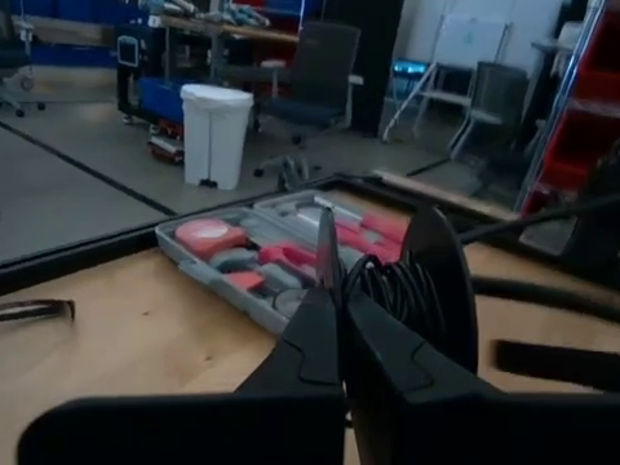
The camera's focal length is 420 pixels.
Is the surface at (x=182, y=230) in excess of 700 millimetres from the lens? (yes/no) No
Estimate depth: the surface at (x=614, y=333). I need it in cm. 40.5 centimetres
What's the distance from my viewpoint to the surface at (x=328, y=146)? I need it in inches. 147.0 inches
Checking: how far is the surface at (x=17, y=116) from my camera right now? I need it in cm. 364.1 centimetres
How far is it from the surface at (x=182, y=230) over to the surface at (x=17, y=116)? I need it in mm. 4186 millimetres
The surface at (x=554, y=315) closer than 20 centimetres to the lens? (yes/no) No
